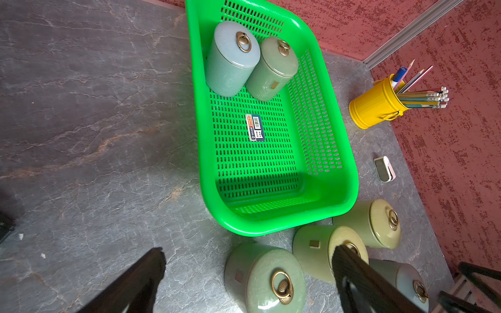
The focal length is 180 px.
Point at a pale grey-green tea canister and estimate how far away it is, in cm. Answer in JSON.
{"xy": [233, 54], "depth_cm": 26.6}
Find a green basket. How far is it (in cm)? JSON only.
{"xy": [277, 184], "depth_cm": 34.0}
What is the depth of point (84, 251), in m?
0.204
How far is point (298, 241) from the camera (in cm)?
30.9
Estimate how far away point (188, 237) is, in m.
0.253
